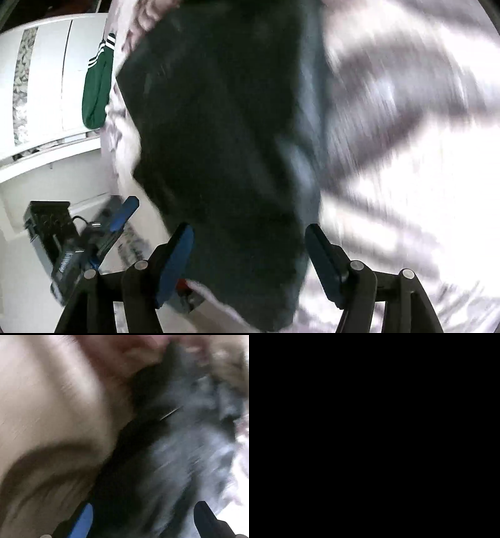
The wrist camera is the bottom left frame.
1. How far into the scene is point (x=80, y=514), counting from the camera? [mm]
96
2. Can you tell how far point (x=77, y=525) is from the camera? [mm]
86
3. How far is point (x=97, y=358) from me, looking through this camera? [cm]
25.4
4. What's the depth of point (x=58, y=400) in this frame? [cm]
21.2
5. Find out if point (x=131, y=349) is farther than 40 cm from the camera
No.
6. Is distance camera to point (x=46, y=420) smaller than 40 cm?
Yes.
